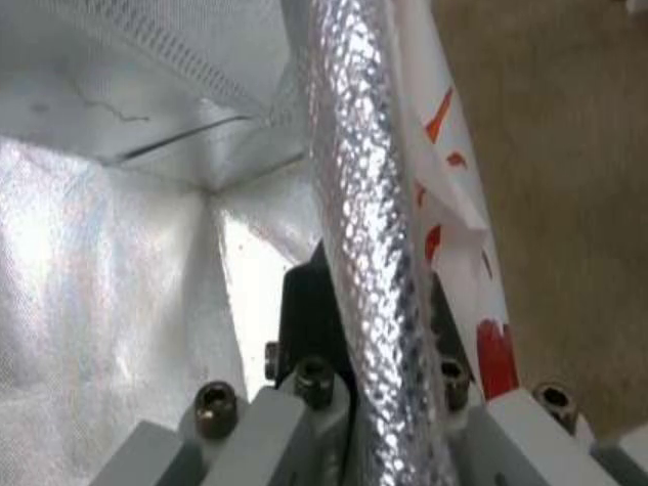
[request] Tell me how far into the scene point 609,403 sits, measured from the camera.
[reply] 30.4in
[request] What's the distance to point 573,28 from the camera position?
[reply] 43.5in
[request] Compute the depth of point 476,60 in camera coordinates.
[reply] 43.8in
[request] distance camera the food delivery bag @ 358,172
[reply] 3.5in
